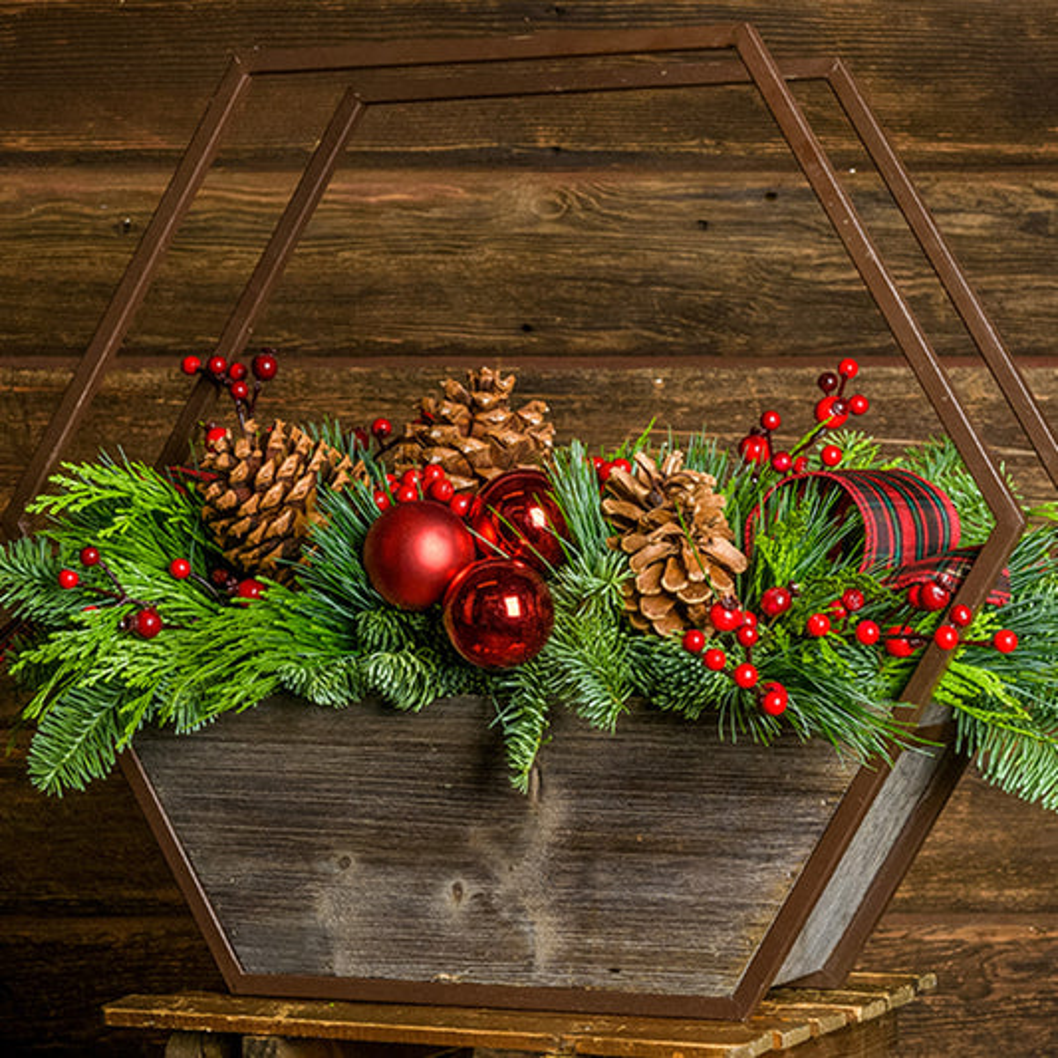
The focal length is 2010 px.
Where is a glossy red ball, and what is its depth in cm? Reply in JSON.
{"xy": [415, 552], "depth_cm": 88.2}
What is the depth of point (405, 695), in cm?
90.6
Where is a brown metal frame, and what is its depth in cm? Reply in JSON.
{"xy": [572, 80], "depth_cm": 102.6}
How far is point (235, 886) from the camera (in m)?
0.966
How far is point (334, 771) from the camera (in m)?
0.939
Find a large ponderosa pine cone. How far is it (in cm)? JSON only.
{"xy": [671, 542], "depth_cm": 87.7}
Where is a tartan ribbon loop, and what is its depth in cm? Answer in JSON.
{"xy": [896, 527], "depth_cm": 89.4}
